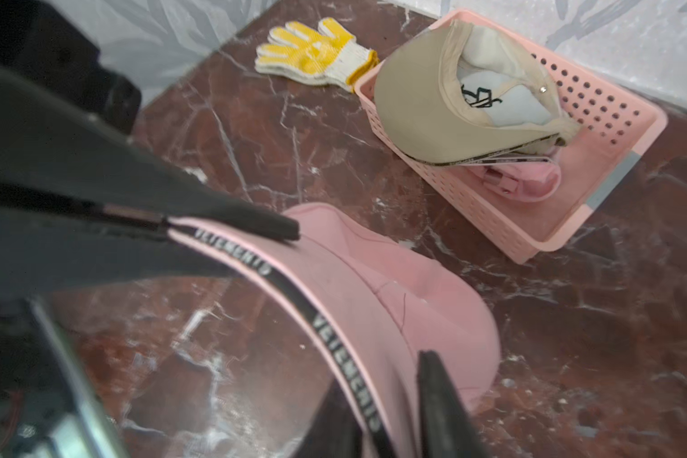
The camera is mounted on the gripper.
Project the fingertip-to-beige cap seen at (x=439, y=130) vector onto the approach axis: how long is it? Tell me briefly. 25.1cm forward.
Which way should I jog the tool to line it up with the beige cap seen at (x=439, y=130), left or right? Tell me briefly. It's right for the beige cap seen at (x=439, y=130).
